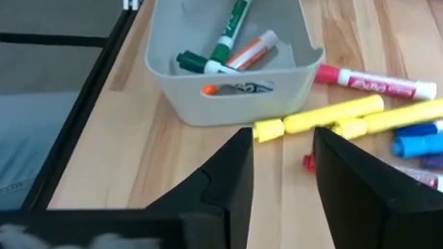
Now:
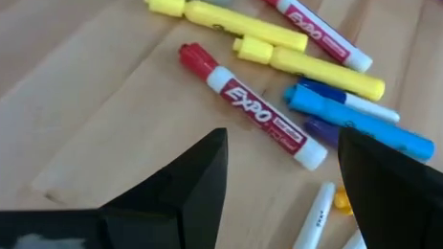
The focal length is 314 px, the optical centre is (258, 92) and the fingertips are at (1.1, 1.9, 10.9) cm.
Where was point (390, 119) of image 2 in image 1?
out of view
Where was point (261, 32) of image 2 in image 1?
[346, 112]
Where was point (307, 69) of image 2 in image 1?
[396, 121]
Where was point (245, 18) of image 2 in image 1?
[329, 109]
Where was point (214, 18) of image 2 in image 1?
[309, 122]
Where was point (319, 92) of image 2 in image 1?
[417, 134]
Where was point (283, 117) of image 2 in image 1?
[408, 169]
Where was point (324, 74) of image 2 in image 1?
[410, 117]
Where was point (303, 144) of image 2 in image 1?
[438, 182]
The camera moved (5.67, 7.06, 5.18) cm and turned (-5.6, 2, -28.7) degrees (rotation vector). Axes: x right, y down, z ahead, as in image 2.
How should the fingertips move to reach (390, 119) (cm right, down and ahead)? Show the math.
Match in image 1: out of view, so can't triangulate
Estimated depth ≈ 24.4 cm
Right of the camera = (x − centre x) × depth ÷ focal length = (390 − 258) × 24.4 ÷ 314 = 10.3 cm
Down from the camera = (y − centre y) × depth ÷ focal length = (119 − 92) × 24.4 ÷ 314 = 2.1 cm
From the fingertips = (right, down, depth) − fingertips = (10.3, 2.1, 24.4) − (1.1, 1.9, 10.9) = (9.2, 0.2, 13.5) cm
Is that point where the fingertips would close? no
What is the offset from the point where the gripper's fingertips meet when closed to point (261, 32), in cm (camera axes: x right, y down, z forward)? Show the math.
Match in image 1: (346, 112)
Lens distortion: small
With the camera's turn undone = (346, 112) rotated by (5.6, -2, 28.7) degrees = (322, 119)
Disparity in y = 119 − 32 = 87 px
Pixels from centre = 119 − 92 = 27 px
Depth = (focal length × move down − pixels from centre × move ahead) ÷ disparity = (314 × 7.06 − 27 × 5.18) ÷ 87 = (2216.84 − 139.86) ÷ 87 = 2076.98 ÷ 87 = 23.9 cm
Right of the camera = (x − centre x) × depth ÷ focal length = (261 − 258) × 23.9 ÷ 314 = 0.2 cm
Down from the camera = (y − centre y) × depth ÷ focal length = (32 − 92) × 23.9 ÷ 314 = -4.6 cm
From the fingertips = (right, down, depth) − fingertips = (0.2, -4.6, 23.9) − (1.1, 1.9, 10.9) = (-0.9, -6.5, 13.0) cm
Is that point where the fingertips would close? no
